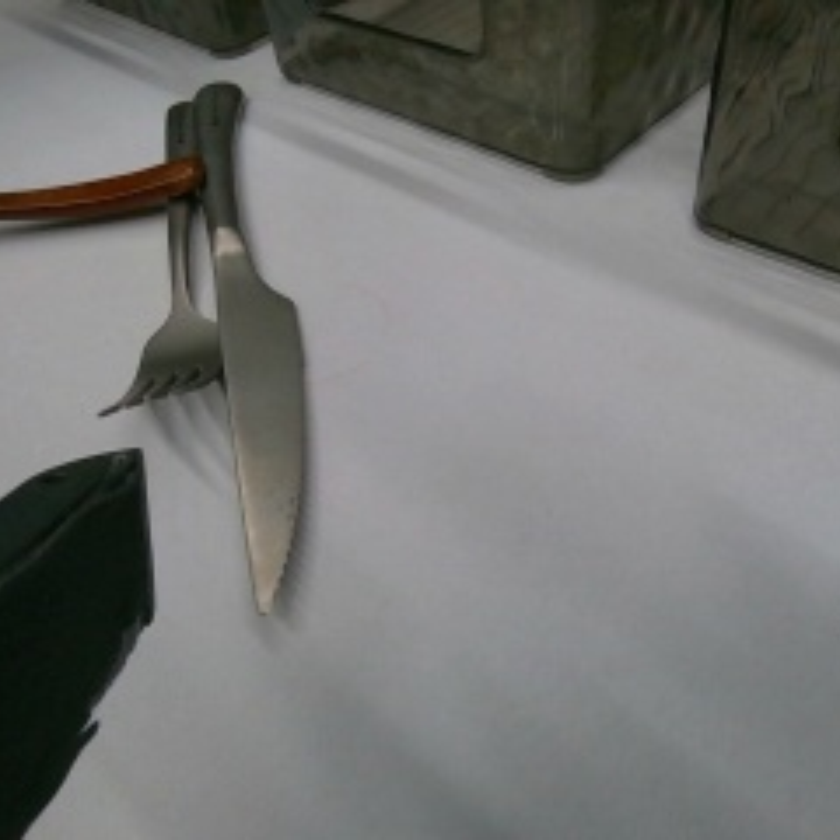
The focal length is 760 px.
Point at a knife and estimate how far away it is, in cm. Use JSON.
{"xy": [253, 309], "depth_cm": 20.7}
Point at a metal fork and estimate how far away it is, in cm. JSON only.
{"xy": [183, 351], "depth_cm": 20.1}
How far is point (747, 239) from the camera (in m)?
0.204
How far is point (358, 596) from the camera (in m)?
0.151
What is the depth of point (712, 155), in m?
0.198
